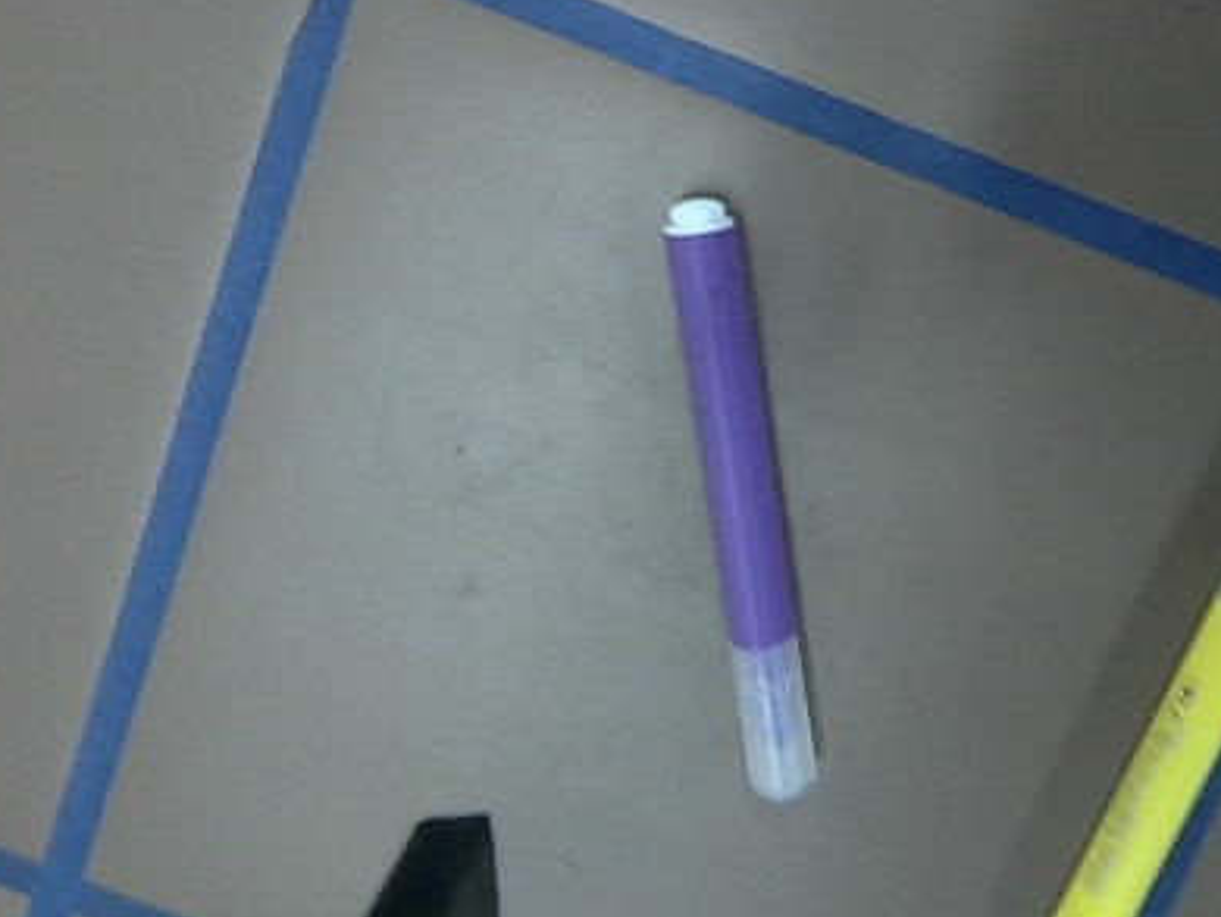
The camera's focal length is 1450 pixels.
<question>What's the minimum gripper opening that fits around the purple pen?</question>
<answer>approx. 0.7 inches</answer>
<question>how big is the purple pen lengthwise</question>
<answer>approx. 5.5 inches</answer>
